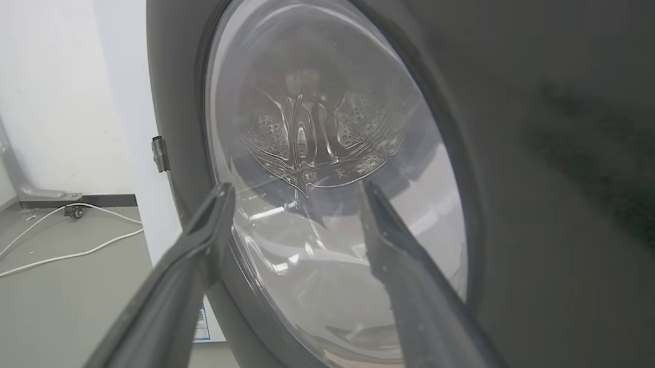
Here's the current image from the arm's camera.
| the spot at pixel (12, 55) distance to camera | 0.793 metres |
| the spot at pixel (21, 283) distance from the spot at pixel (16, 336) | 0.195 metres |
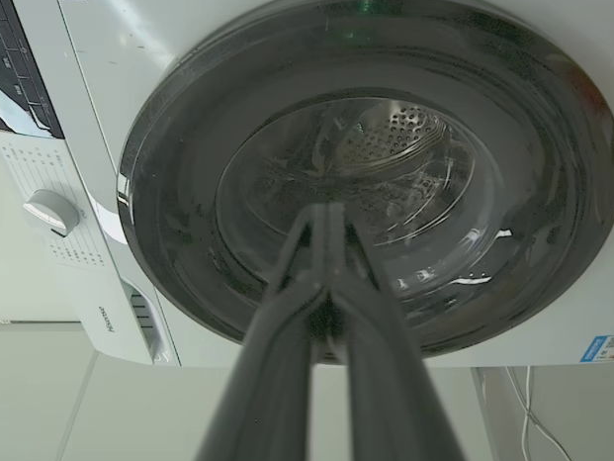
| the spot at pixel (486, 225) distance to camera | 0.551 metres |
| the spot at pixel (202, 325) distance from the spot at pixel (138, 120) | 0.338 metres |
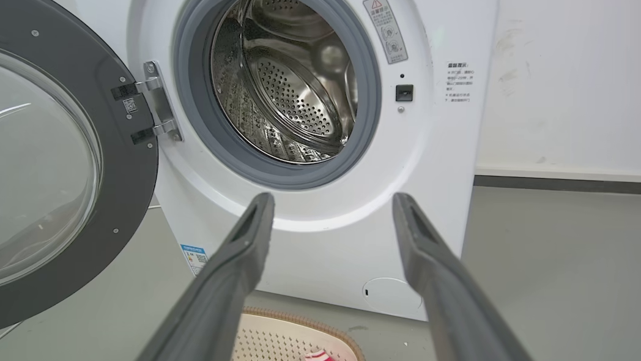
| the spot at pixel (189, 35) distance to camera | 0.463 metres |
| the spot at pixel (42, 227) distance from the spot at pixel (189, 35) | 0.350 metres |
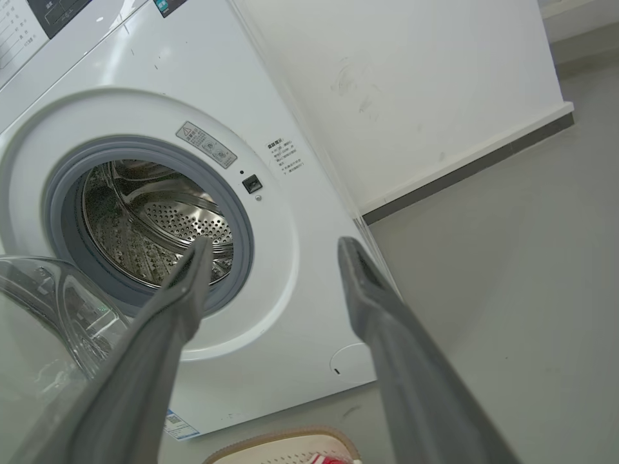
| the spot at pixel (204, 210) distance to camera | 0.864 metres |
| the spot at pixel (205, 199) distance from the spot at pixel (611, 309) | 0.861 metres |
